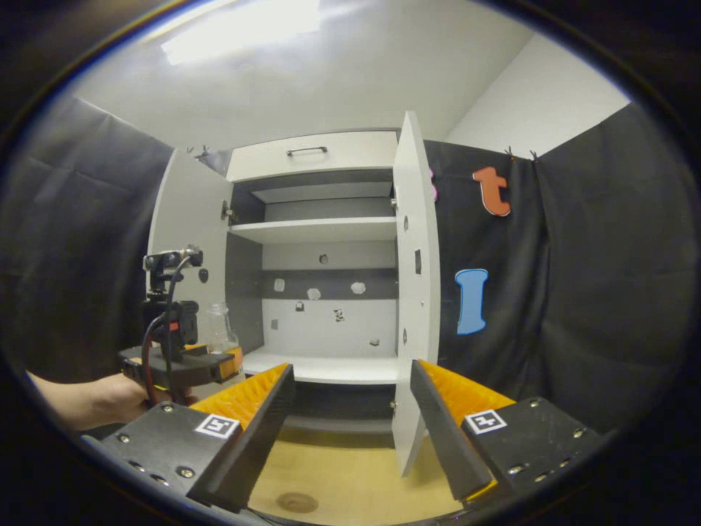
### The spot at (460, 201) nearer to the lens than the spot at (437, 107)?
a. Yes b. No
a

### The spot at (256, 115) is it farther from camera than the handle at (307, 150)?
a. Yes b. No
a

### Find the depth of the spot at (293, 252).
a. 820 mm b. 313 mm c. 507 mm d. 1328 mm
a

